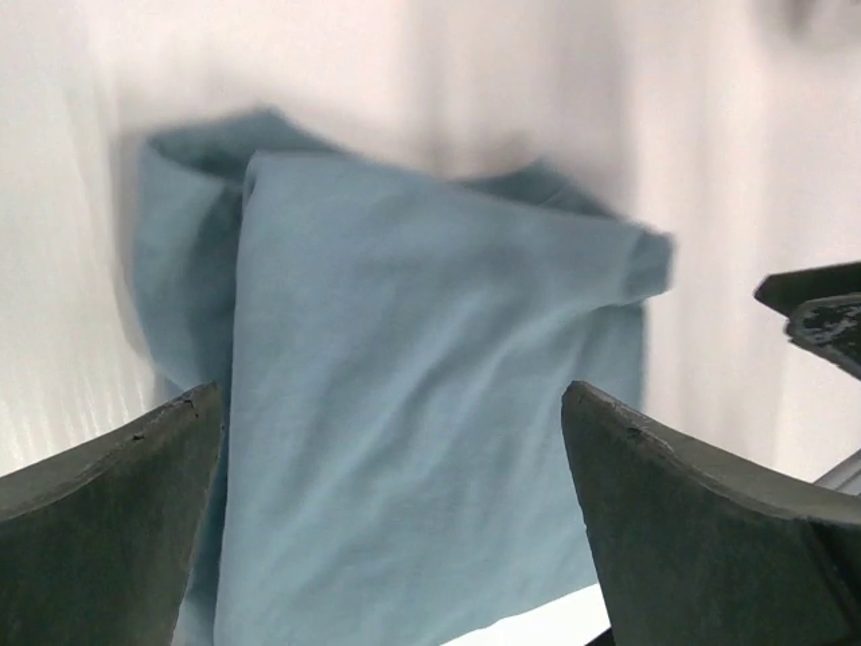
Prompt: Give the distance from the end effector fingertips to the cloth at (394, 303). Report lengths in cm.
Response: 10.0 centimeters.

